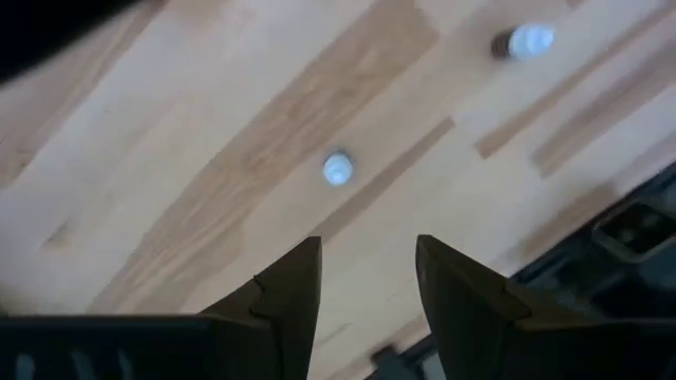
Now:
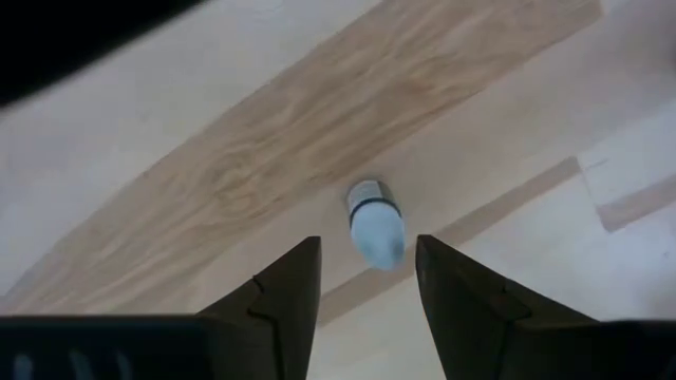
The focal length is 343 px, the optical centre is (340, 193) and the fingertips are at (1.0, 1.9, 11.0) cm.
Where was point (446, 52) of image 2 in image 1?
[361, 71]
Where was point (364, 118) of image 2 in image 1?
[325, 114]
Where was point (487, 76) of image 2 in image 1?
[387, 81]
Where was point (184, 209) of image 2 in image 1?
[232, 181]
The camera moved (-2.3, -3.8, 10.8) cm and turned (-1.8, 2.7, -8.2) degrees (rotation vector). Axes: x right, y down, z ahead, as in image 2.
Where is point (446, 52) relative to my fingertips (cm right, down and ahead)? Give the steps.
In image 1: (361, 71)
Lens distortion: small
With the camera's turn undone = (361, 71) rotated by (1.8, -2.7, 8.2) degrees = (363, 62)
Shift in x = 363 − 446 = -83 px
Pixels from centre = 363 − 340 = 23 px
Depth = (focal length × move right − pixels from centre × move ahead) ÷ shift = (343 × (-2.3) − 23 × 10.8) ÷ (-83) = (-788.9 − 248.4) ÷ (-83) = -1037.3 ÷ (-83) = 12.5 cm
Right of the camera = (x − centre x) × depth ÷ focal length = (446 − 340) × 12.5 ÷ 343 = 3.9 cm
Down from the camera = (y − centre y) × depth ÷ focal length = (52 − 193) × 12.5 ÷ 343 = -5.1 cm
From the fingertips = (right, down, depth) − fingertips = (3.9, -5.1, 12.5) − (1.0, 1.9, 11.0) = (2.9, -7.0, 1.5) cm
If I closed now, would that point be between the fingertips? no
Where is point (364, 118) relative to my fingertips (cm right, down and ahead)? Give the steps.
In image 1: (325, 114)
Lens distortion: small
With the camera's turn undone = (325, 114) rotated by (1.8, -2.7, 8.2) degrees = (321, 100)
Shift in x = 321 − 364 = -43 px
Pixels from centre = 321 − 340 = -19 px
Depth = (focal length × move right − pixels from centre × move ahead) ÷ shift = (343 × (-2.3) − (-19) × 10.8) ÷ (-43) = (-788.9 − (-205.2)) ÷ (-43) = -583.7 ÷ (-43) = 13.6 cm
Right of the camera = (x − centre x) × depth ÷ focal length = (364 − 340) × 13.6 ÷ 343 = 1.0 cm
Down from the camera = (y − centre y) × depth ÷ focal length = (118 − 193) × 13.6 ÷ 343 = -3.0 cm
From the fingertips = (right, down, depth) − fingertips = (1.0, -3.0, 13.6) − (1.0, 1.9, 11.0) = (0.0, -4.9, 2.6) cm
If I closed now, would that point be between the fingertips? no
